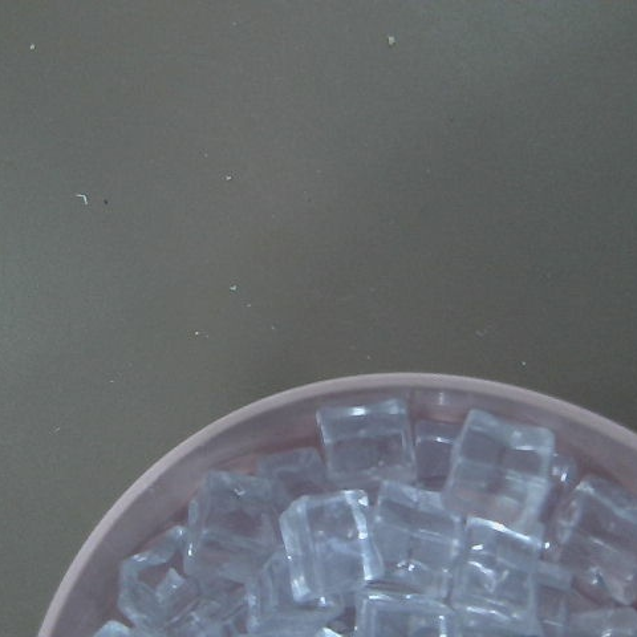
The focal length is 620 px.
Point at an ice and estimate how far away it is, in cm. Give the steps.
Pixel: (329, 547)
Opposite edges: (319, 495), (340, 592)
Apparent span = sqrt((340 - 319)^2 + (592 - 495)^2) = 99 px
Physical span: about 2.7 cm
Depth = focal length * physical span / apparent span = 620 * 2.7 / 99 = 16.9 cm
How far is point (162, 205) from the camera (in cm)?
27.7
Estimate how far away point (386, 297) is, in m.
0.25
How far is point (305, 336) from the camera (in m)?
0.26
